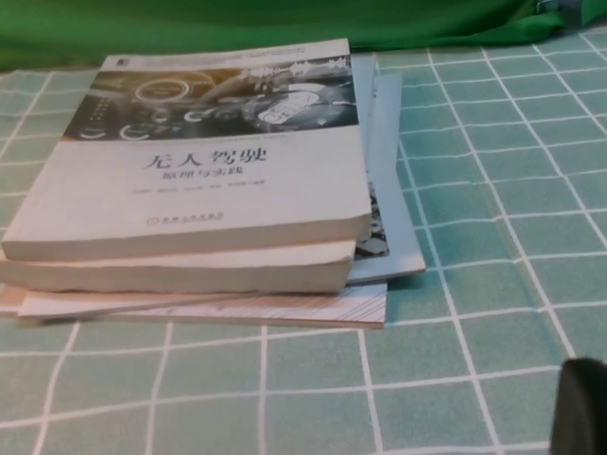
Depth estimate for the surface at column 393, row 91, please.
498 mm
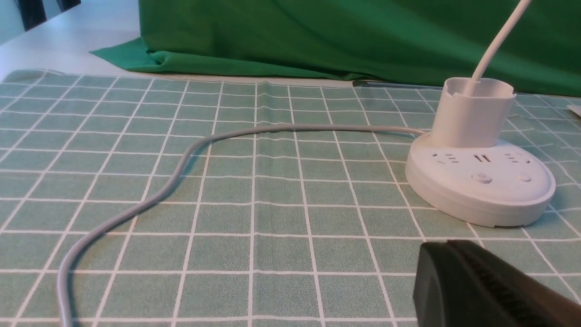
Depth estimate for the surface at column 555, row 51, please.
618 mm
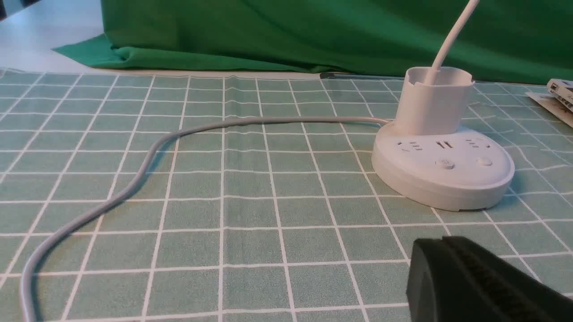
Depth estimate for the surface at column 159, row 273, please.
289 mm
